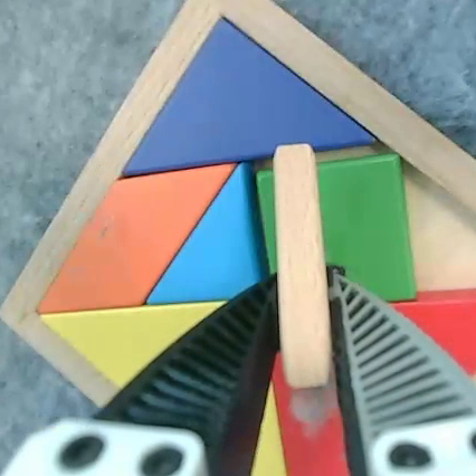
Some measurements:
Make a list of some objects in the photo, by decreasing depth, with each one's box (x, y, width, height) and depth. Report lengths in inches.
blue triangle block: [147, 163, 120, 141], 5.2 in
green square block: [257, 154, 159, 147], 4.7 in

